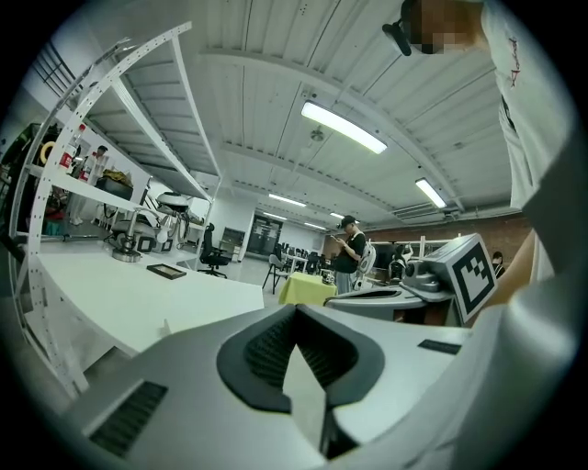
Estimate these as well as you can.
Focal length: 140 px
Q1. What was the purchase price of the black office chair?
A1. The purchase price of the chair cannot be determined from the photo.

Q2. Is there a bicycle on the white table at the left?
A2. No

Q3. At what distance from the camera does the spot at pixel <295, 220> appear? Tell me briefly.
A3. Close to 4.63 meters.

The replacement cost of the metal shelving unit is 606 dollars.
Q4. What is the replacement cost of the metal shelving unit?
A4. 606 dollars

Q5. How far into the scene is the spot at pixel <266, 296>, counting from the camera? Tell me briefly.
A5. It's about 2.54 meters away.

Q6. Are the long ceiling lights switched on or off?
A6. Switched on

